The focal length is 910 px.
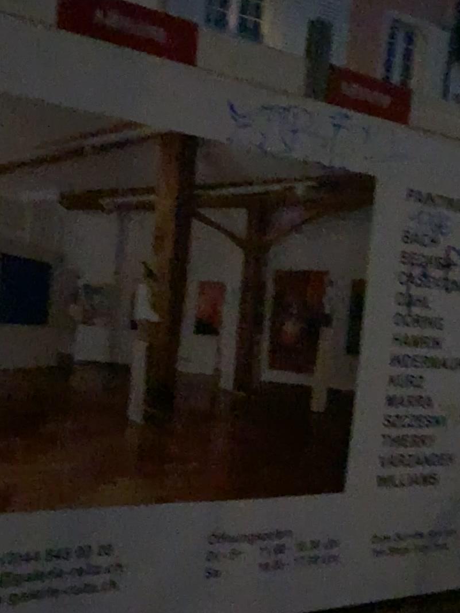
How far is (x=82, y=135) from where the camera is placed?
9.78 feet

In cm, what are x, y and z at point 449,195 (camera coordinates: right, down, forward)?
(95, -48, 393)

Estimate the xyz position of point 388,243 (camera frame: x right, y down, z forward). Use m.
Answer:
(0.65, -0.26, 3.71)

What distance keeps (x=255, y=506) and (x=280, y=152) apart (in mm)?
1329

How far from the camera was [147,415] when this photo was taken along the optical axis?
3.15 metres

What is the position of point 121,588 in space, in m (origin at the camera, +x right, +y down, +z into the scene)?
(-0.37, 0.97, 3.14)

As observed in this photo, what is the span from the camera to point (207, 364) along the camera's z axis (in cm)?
329

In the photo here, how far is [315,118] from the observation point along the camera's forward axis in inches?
138

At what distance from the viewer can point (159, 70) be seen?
3136 millimetres

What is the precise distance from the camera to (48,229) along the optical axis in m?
2.92

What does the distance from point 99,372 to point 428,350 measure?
1550 mm

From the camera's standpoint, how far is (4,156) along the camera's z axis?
285cm

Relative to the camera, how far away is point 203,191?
326 centimetres

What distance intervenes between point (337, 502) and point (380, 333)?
2.31ft

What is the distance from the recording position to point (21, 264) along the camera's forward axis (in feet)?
9.46
